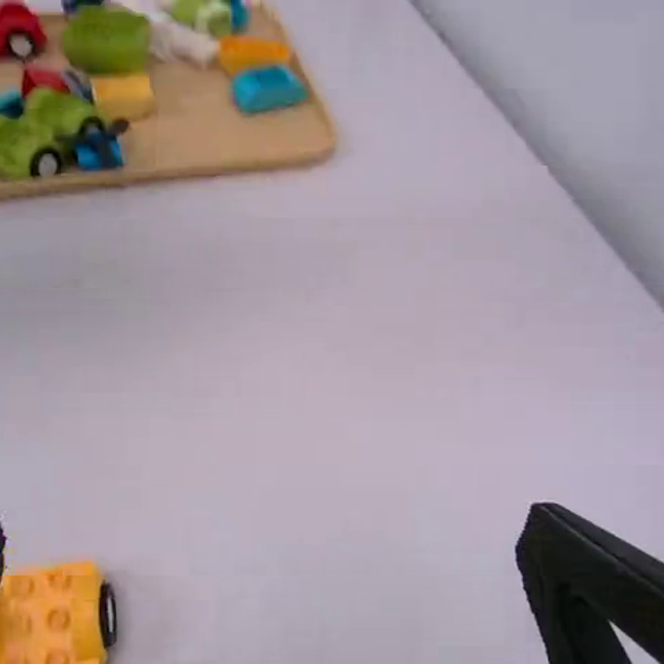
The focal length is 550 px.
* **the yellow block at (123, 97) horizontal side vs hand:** left
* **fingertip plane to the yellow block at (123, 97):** 423 millimetres
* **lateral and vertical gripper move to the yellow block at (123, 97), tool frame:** 118 millimetres left / 57 millimetres up
